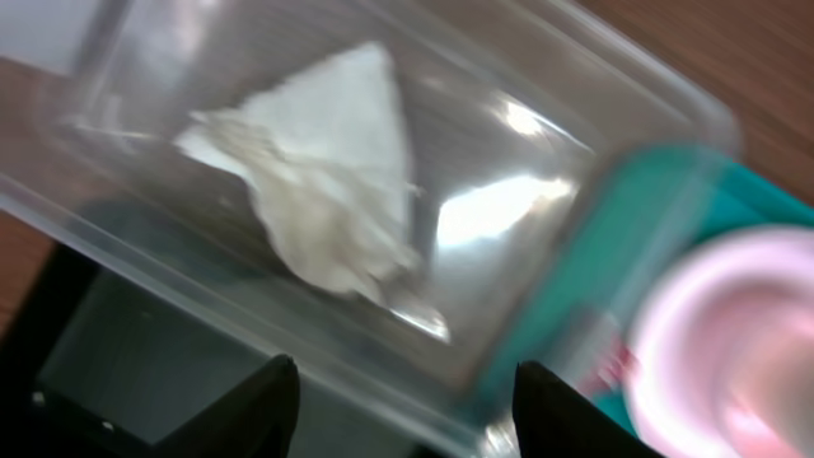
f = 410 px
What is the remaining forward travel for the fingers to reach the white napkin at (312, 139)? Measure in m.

I'd say 0.162 metres.

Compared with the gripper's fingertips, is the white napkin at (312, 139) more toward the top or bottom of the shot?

The white napkin at (312, 139) is closer to the top edge than the gripper's fingertips.

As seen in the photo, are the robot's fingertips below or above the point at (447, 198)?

The robot's fingertips appear below the point at (447, 198) in the photo.

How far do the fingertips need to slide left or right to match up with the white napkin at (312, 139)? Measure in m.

I'd say 0.054 metres left.

